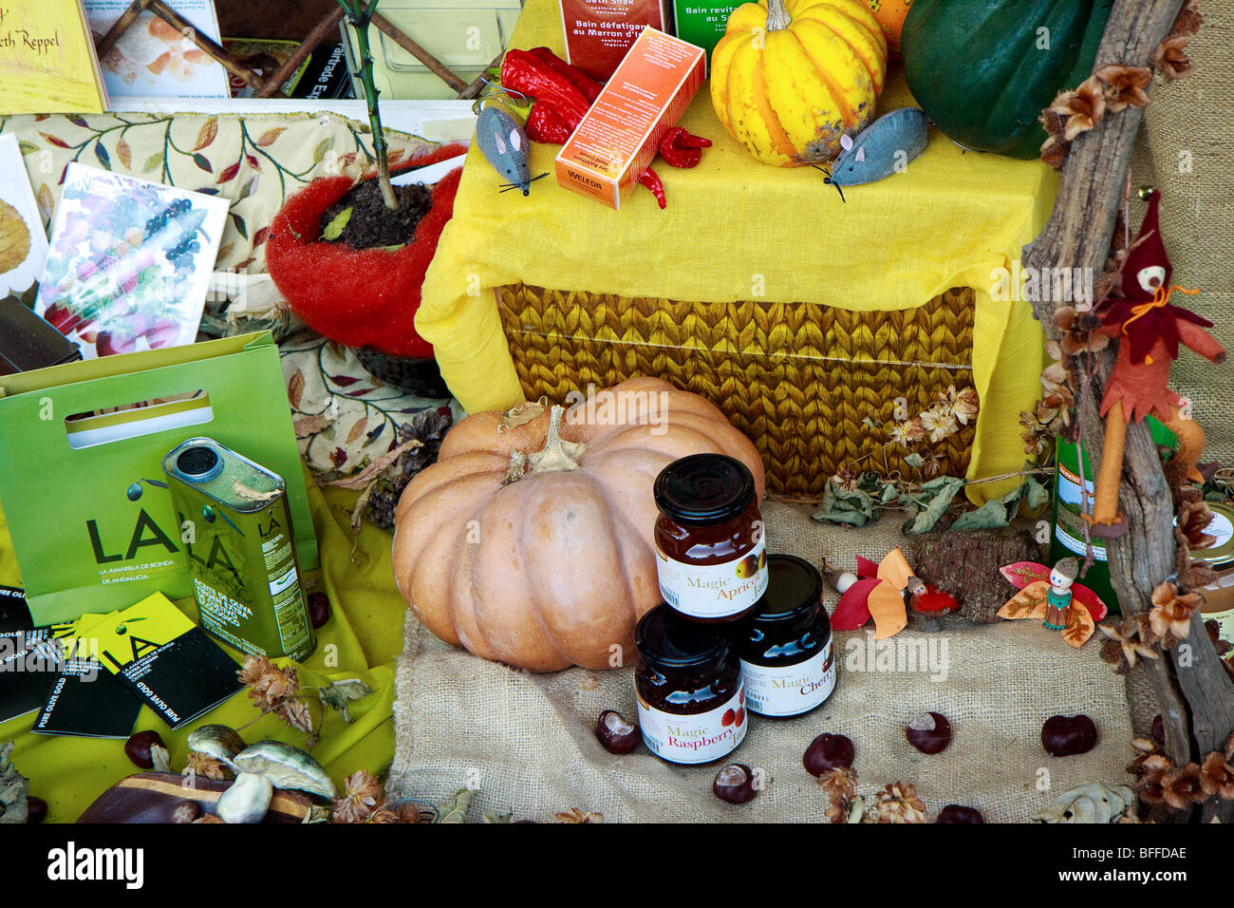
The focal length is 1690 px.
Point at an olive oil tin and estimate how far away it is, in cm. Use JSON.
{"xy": [239, 549], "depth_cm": 110.0}
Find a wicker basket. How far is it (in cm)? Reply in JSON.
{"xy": [760, 369], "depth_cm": 119.1}
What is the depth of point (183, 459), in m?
1.133
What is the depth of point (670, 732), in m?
1.030
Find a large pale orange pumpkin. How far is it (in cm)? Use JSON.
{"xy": [551, 522], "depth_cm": 107.3}
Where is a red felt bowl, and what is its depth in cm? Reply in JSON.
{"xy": [352, 274], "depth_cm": 124.4}
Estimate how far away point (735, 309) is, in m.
1.163
